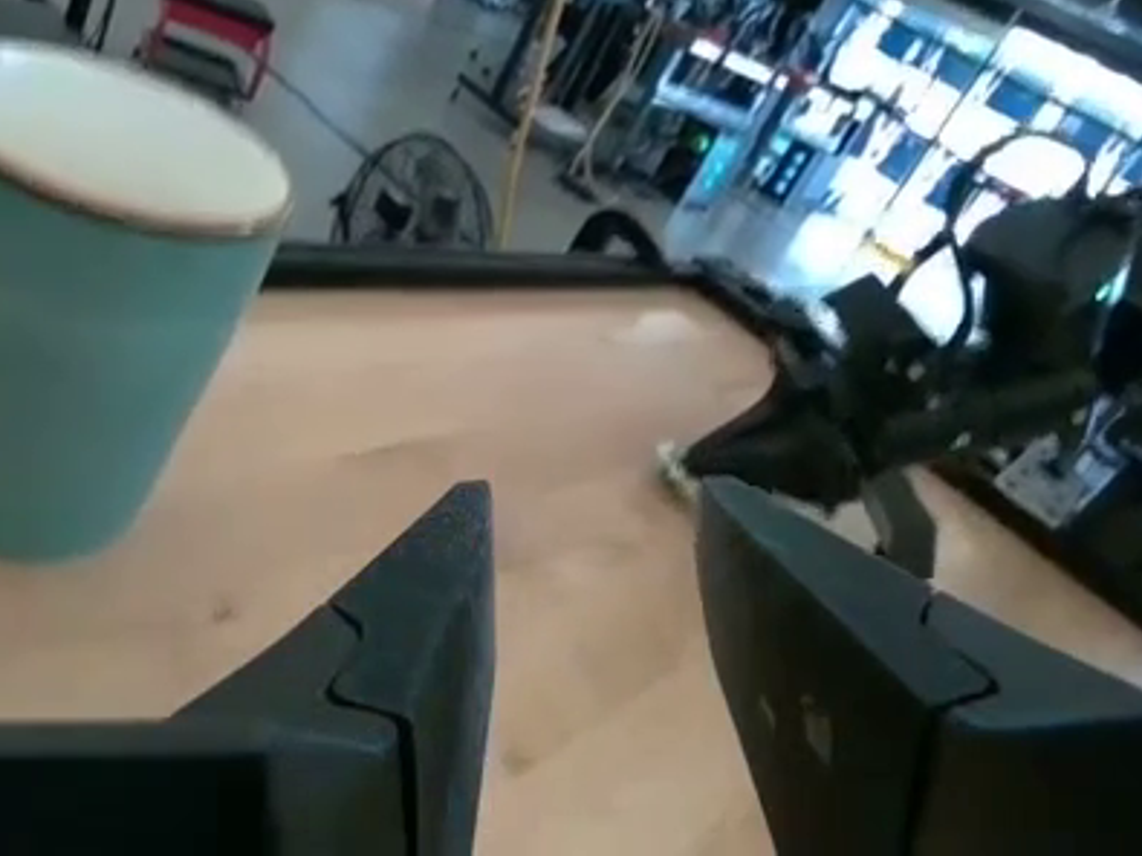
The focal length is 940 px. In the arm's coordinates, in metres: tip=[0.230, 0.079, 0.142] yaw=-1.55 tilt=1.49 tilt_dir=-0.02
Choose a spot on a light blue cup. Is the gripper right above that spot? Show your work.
Light blue cup: pixel (73, 195)
Spot straight below the gripper: below the image
Offset right in the image ≈ -0.097 m
Offset up in the image ≈ 0.111 m
Image right, in the arm's axes = (cos(yaw), sin(yaw)) = (cos(-1.55), sin(-1.55)) = (0.021, -1.000)
Image up, in the arm's axes = (-sin(yaw), cos(yaw)) = (1.000, 0.021)
Move = offset right × image right + offset up × image up = -0.097 × (0.021, -1.000) + 0.111 × (1.000, 0.021) = (0.109, 0.099) m
Goal = tip + move = (0.230, 0.079) + (0.109, 0.099) = (0.339, 0.178) m
Length of the move = √(0.109² + 0.099²) = 0.147 m
Lined up (within 0.02 m)? 0.147 ≥ 0.02, so no
